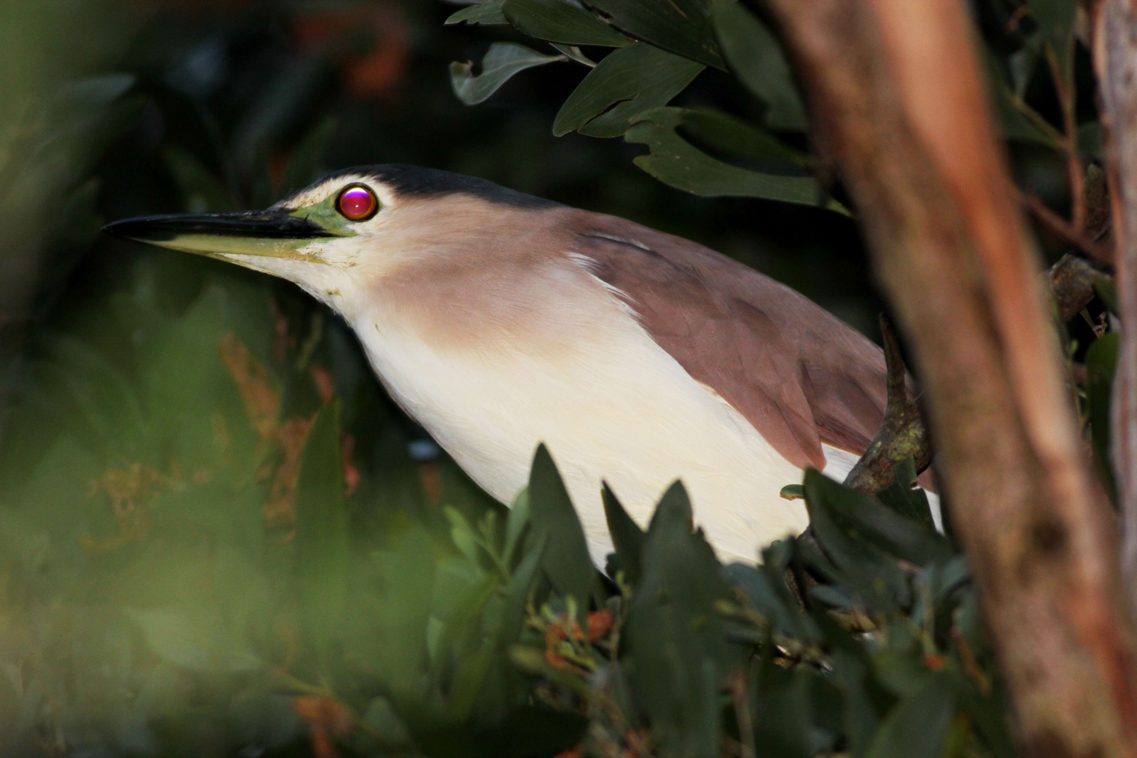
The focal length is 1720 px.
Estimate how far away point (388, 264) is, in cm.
71.2
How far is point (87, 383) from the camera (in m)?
0.70
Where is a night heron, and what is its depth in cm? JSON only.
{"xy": [572, 341], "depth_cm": 66.0}
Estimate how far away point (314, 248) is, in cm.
71.6
